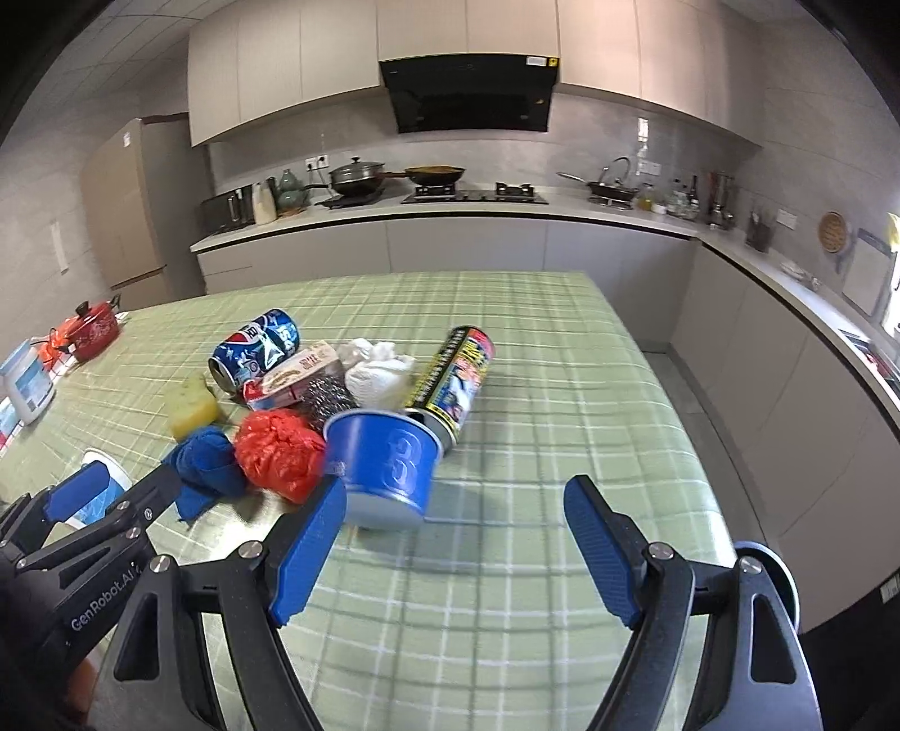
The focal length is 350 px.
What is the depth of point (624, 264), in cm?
149.8
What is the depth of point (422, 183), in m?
1.547
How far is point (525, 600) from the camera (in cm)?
17.7
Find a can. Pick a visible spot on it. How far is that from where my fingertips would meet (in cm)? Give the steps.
Where the fingertips would meet: pixel (456, 483), depth ≈ 12.9 cm
Can: pixel (442, 397), depth ≈ 25.4 cm
Forward = object depth - fingertip depth = 25.4 - 12.9 = 12.5 cm
Right of the fingertips ≈ -1.0 cm
Down from the fingertips ≈ -3.0 cm
Straight-line distance = √(forward² + right² + down²) = √(12.5² + (-1.0)² + (-3.0)²) = 12.9 cm
